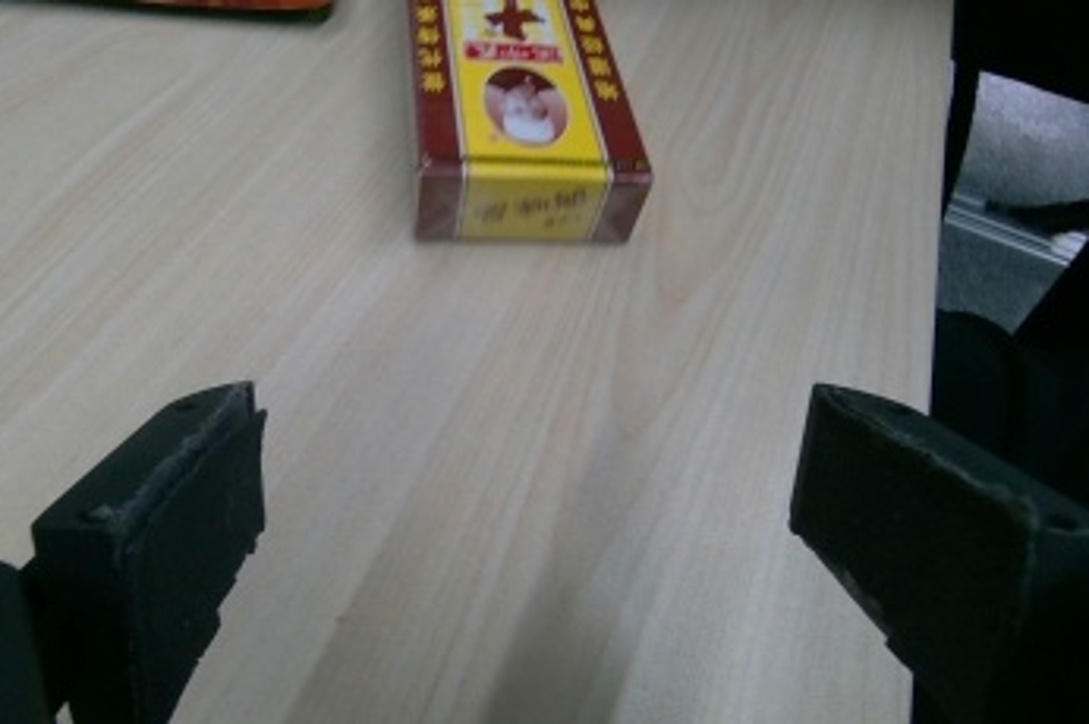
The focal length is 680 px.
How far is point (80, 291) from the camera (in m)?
0.161
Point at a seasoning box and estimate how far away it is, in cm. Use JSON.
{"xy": [530, 149], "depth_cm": 16.8}
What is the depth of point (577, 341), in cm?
16.8
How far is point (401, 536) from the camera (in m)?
0.137
